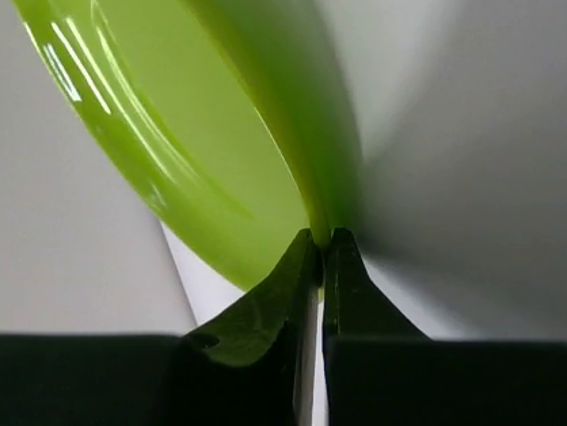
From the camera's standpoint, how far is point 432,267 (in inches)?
4.79

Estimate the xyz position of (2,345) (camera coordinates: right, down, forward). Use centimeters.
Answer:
(-1.8, 0.8, 3.7)

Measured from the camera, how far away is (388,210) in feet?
0.414

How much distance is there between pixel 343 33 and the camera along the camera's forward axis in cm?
10.8

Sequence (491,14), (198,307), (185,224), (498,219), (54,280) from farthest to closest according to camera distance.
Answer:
(198,307)
(54,280)
(185,224)
(498,219)
(491,14)

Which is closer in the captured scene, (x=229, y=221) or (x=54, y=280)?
(x=229, y=221)

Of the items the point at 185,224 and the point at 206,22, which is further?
the point at 185,224

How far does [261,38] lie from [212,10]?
0.066ft

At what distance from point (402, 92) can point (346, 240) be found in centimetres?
4.3

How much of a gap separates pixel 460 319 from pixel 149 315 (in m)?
0.426

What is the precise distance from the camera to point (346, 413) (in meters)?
0.032

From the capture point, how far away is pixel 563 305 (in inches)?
3.54

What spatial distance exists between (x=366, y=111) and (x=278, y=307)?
4.8 centimetres

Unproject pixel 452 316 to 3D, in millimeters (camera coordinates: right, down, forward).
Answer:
(40, 25, 124)

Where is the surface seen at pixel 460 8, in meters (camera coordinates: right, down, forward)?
(0.027, -0.032, 0.078)

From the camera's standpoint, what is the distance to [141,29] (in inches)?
7.19

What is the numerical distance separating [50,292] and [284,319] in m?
0.374

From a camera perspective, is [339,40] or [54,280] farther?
[54,280]

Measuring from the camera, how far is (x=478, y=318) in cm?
11.5

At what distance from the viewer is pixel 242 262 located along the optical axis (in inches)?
8.56

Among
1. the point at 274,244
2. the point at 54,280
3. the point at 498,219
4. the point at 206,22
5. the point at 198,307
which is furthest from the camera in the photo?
the point at 198,307

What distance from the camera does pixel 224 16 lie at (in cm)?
12.5

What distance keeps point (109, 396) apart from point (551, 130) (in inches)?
2.69
